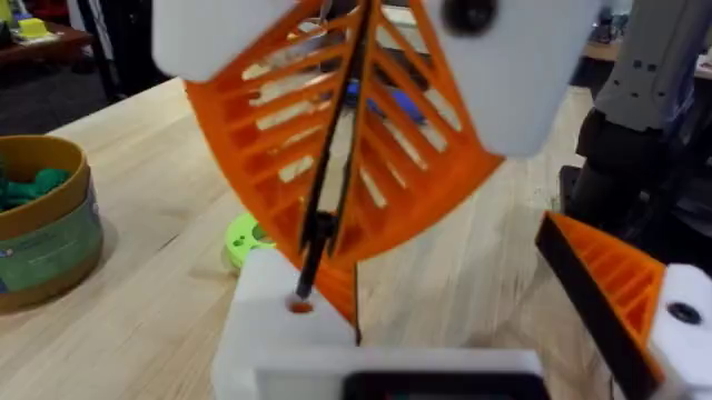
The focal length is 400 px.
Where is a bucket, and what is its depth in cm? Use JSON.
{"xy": [45, 235], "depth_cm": 31.2}
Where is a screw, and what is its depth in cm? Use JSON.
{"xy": [322, 226], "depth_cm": 14.2}
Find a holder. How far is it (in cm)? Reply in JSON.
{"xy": [279, 323], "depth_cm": 10.7}
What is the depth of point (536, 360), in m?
0.104
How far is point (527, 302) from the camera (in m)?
0.370
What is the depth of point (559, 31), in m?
0.093
